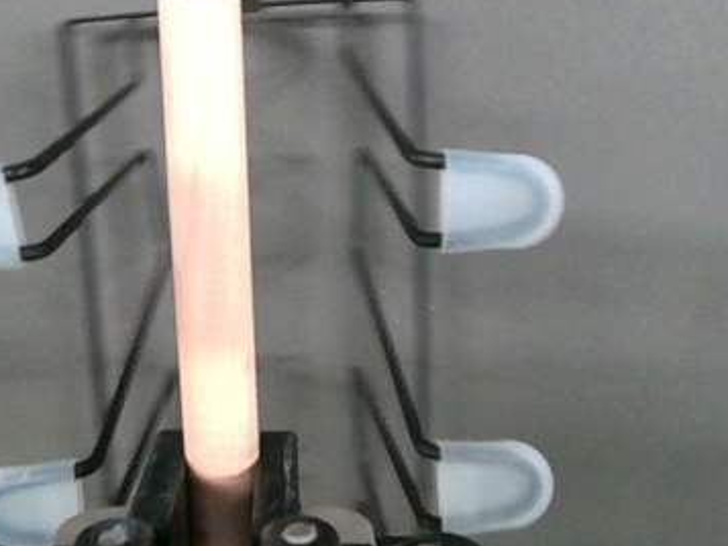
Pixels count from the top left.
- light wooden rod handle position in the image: (204, 269)
